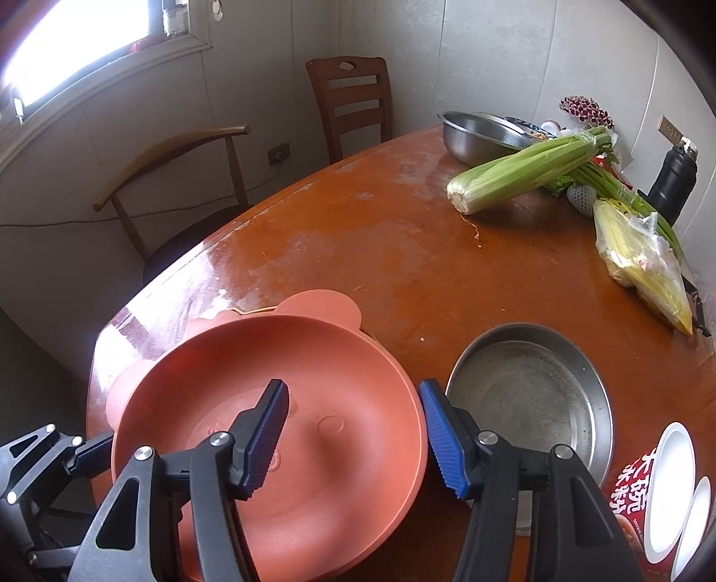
1. If I'm looking through this camera, how far away is the point at column 282, row 84?
A. 750 millimetres B. 450 millimetres
A
2. What is the distance between the camera and the point at column 448, row 314?
A. 277 millimetres B. 192 millimetres
B
3. Is the point at column 314, row 248 nearer the camera than the point at column 398, row 465, or is it the reverse?
A. the point at column 398, row 465 B. the point at column 314, row 248
A
4. So how far away from us is the point at column 573, row 202 in this picture?
A. 314 millimetres B. 549 millimetres
A
5. How far is the point at column 341, row 260 from me, looking through this camera?
A. 220 millimetres B. 119 millimetres
A
